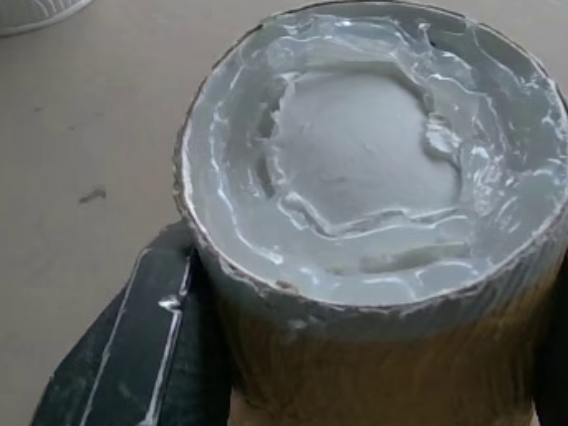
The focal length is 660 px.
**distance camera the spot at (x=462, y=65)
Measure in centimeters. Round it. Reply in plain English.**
Relative to the camera, the spot at (x=462, y=65) sits at a depth of 8 cm.

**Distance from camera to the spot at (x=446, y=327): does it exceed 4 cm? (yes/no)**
Yes.

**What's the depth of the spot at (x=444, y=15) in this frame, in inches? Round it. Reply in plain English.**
The spot at (x=444, y=15) lies at roughly 3 in from the camera.

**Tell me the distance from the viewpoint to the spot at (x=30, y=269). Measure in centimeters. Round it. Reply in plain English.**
The camera sees the spot at (x=30, y=269) at a depth of 19 cm.

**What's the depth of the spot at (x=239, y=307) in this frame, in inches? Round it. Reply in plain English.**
Relative to the camera, the spot at (x=239, y=307) sits at a depth of 3 in.

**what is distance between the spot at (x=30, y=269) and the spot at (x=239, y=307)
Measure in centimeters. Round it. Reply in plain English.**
Between the spot at (x=30, y=269) and the spot at (x=239, y=307), the distance is 13 cm.

